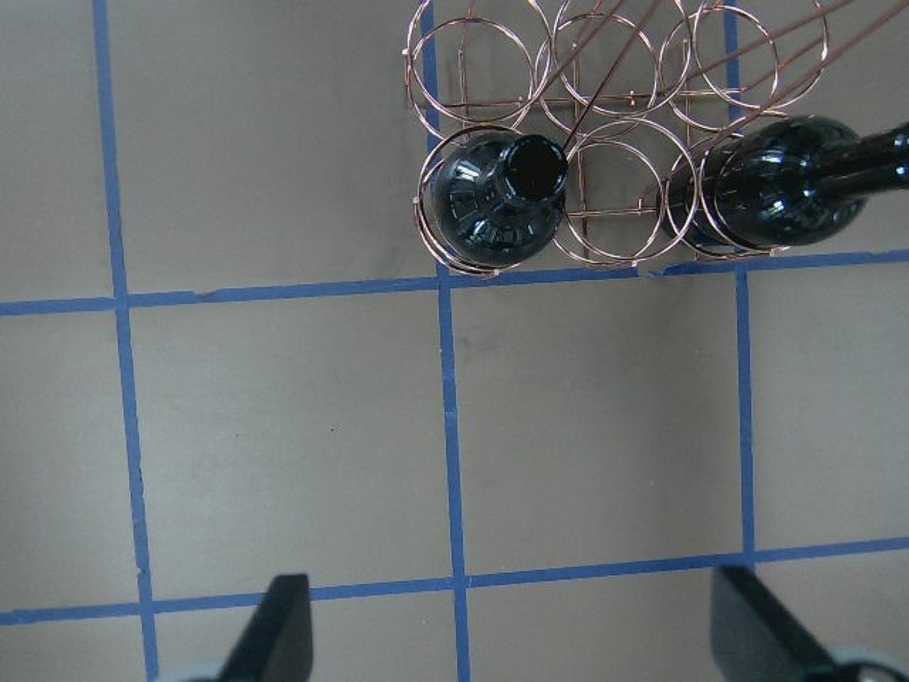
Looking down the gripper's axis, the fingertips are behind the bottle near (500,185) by 4.4 inches.
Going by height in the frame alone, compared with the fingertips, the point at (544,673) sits lower.
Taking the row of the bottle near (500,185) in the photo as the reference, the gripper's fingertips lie below it.
